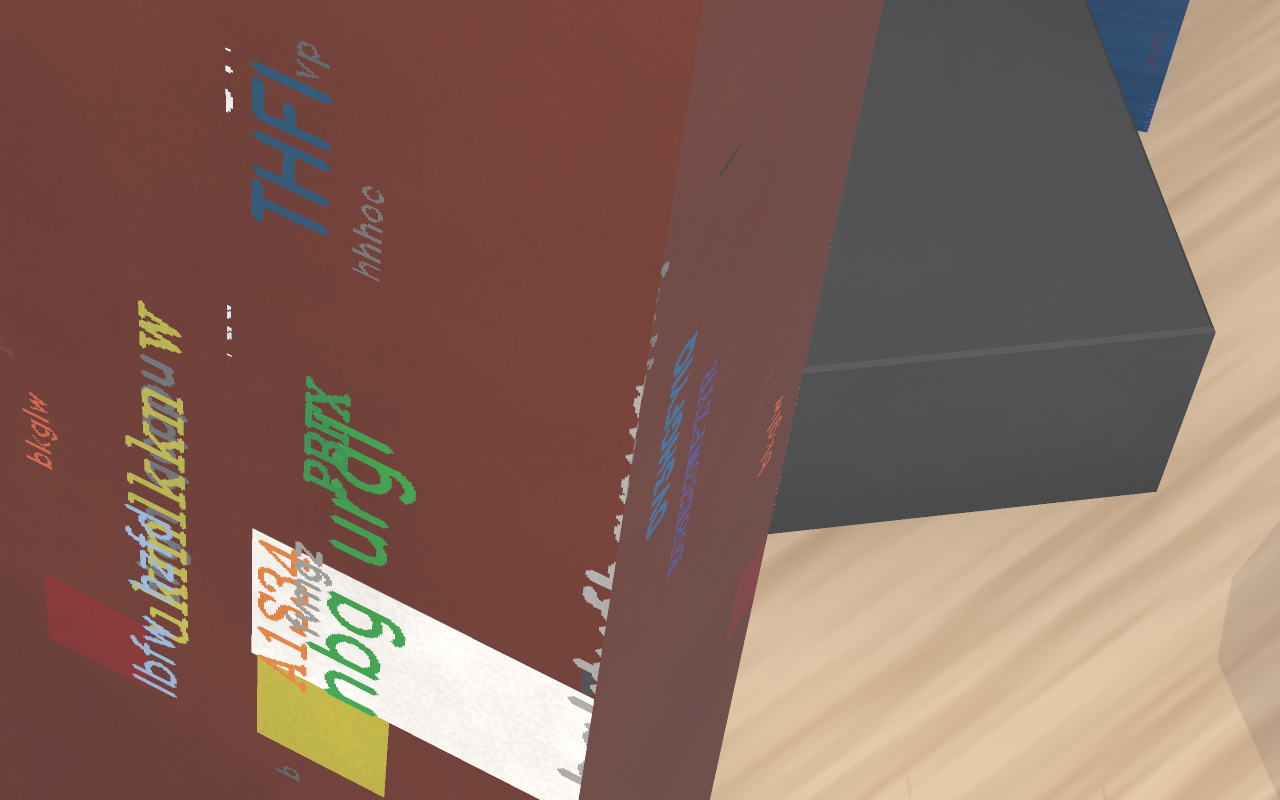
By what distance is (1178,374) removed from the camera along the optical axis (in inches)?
22.70

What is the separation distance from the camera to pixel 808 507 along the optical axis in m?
0.586

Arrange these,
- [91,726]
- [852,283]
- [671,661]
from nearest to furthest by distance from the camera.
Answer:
[671,661], [91,726], [852,283]

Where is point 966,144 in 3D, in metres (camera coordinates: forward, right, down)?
(0.589, 0.059, -0.046)

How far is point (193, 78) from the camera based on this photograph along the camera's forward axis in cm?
35.4

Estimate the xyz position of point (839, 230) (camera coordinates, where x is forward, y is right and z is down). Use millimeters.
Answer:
(574, 35, -30)

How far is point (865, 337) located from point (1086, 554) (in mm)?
68

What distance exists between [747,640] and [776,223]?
8.17 inches

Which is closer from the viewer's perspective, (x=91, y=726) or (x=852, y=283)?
(x=91, y=726)

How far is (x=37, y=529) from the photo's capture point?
1.445 feet

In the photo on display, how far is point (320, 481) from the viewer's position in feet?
1.306

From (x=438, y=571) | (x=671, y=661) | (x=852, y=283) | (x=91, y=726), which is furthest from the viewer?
(x=852, y=283)

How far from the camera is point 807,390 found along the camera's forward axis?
558mm

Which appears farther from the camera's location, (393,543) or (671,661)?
(671,661)

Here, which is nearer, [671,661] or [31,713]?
[671,661]

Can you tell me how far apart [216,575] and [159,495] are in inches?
0.56

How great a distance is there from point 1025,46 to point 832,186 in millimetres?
216

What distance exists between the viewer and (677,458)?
386mm

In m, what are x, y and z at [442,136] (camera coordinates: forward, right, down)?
(0.340, -0.021, -0.027)

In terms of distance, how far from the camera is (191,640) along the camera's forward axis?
441 millimetres

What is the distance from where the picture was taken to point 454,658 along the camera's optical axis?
412 millimetres

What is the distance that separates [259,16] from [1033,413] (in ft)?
0.864

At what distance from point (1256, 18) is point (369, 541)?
1.120 feet
